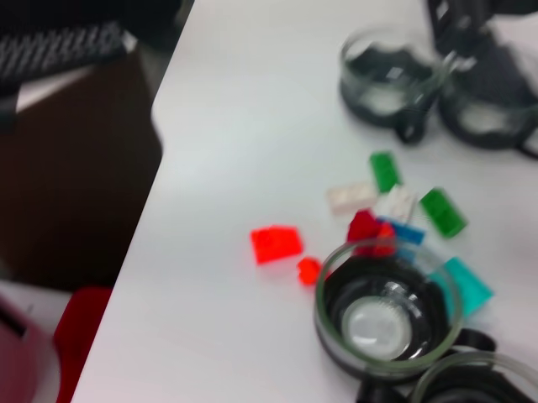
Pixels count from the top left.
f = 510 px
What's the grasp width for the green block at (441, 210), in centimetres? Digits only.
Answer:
1.7
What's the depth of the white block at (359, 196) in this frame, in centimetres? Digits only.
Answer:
35.9
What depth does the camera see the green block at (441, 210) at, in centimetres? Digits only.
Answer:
34.1
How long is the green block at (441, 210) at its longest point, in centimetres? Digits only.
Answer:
3.3
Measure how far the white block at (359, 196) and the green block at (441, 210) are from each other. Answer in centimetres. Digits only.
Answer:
5.5
